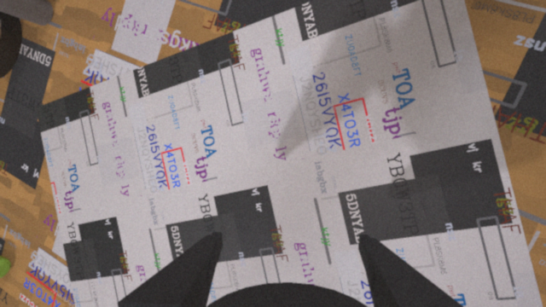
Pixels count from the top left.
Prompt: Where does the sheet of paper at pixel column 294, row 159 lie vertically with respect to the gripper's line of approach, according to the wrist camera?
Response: It's 2.7 centimetres up.

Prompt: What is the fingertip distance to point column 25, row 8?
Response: 24.1 centimetres from the fingertips.

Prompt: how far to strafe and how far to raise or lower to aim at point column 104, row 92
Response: Adjust 13.4 centimetres to the left and 5.7 centimetres up.

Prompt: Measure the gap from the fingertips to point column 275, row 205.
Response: It's 3.7 centimetres.

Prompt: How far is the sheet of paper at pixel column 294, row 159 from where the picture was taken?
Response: 18.5 centimetres.

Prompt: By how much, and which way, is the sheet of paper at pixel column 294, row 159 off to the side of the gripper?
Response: 0.2 centimetres to the right, approximately.

